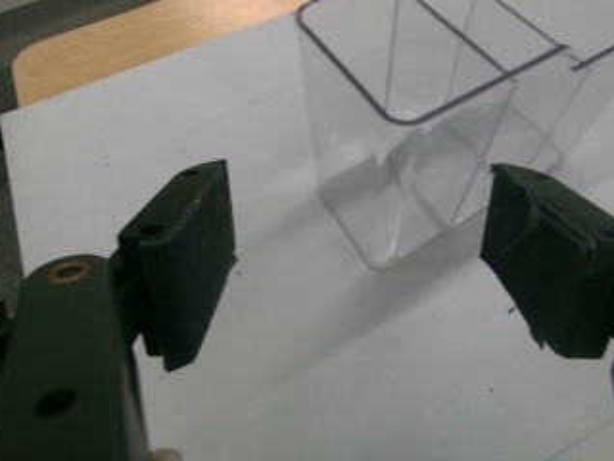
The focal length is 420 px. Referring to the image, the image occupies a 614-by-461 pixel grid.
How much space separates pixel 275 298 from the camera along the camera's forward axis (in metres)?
0.194

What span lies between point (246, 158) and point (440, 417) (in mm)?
160

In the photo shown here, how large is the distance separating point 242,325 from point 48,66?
0.262 metres

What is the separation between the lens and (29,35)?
1.353 meters

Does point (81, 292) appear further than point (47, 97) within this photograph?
No

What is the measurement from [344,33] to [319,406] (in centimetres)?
15.3

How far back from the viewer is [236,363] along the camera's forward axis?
18.1cm

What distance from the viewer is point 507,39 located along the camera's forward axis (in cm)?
19.3

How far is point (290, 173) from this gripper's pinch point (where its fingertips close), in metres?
0.124

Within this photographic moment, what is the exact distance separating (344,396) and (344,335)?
2.5 centimetres

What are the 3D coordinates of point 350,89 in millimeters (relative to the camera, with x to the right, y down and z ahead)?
(14, -44, 129)

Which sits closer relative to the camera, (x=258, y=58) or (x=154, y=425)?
(x=154, y=425)

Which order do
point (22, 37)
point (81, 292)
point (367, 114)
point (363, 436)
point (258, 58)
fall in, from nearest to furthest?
point (81, 292) < point (367, 114) < point (363, 436) < point (258, 58) < point (22, 37)

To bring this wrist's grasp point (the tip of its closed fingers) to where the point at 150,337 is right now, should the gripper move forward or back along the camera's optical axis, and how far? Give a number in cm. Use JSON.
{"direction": "back", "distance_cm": 2.1}

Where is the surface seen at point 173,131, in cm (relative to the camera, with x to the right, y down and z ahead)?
(-7.7, -5.8, 24.8)

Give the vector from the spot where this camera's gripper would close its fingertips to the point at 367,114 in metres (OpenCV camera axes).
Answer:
(0.007, -0.031, 0.019)

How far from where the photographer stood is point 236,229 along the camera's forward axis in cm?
21.3

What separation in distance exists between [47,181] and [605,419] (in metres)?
0.293

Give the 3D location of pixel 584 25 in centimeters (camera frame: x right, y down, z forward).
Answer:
(12.8, -9.5, 18.3)

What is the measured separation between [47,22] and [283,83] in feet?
4.781

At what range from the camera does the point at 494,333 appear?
0.580ft

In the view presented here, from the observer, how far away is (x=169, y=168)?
0.772 feet

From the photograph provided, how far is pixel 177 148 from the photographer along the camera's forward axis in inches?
9.51

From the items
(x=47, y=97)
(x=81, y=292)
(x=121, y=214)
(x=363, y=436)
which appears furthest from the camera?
(x=47, y=97)

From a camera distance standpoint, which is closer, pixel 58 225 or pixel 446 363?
pixel 446 363

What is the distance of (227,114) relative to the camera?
25.1 cm

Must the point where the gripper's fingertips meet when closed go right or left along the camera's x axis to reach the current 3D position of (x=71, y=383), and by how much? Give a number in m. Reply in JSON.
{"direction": "left", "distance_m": 0.042}
